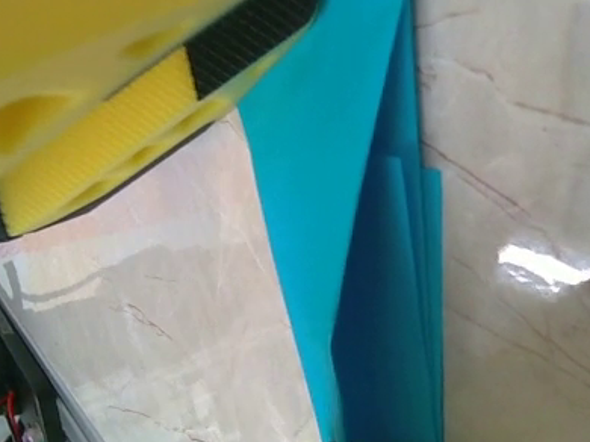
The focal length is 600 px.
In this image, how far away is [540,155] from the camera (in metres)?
0.061

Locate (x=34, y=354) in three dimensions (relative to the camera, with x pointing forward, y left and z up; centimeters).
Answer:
(37.4, 16.1, -8.3)

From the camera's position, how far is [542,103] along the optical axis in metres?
0.060

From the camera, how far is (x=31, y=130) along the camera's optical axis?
0.188 ft

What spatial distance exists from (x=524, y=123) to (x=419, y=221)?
0.019 metres

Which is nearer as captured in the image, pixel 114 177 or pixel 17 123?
pixel 17 123

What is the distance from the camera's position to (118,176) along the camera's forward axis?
108 mm

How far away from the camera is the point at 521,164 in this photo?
6.4cm

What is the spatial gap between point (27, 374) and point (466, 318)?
34.4cm

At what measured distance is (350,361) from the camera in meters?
0.089

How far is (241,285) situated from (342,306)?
4.0 cm

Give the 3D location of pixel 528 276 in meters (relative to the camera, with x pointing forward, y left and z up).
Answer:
(0.066, -0.027, -0.006)

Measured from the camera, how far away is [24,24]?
0.142ft

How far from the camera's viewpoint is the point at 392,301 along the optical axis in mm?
81

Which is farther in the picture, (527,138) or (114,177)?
(114,177)

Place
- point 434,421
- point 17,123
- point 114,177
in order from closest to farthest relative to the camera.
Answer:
point 17,123 → point 434,421 → point 114,177

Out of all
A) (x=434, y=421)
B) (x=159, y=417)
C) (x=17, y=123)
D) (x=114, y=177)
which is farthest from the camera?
(x=159, y=417)

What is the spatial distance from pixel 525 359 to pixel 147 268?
0.397 ft

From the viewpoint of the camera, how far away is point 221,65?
0.085 metres

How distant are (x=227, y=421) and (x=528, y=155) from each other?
11.0cm

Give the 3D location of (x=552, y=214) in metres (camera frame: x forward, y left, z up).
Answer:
(0.062, -0.027, 0.001)

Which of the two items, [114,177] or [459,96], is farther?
[114,177]

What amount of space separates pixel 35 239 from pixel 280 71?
0.230m
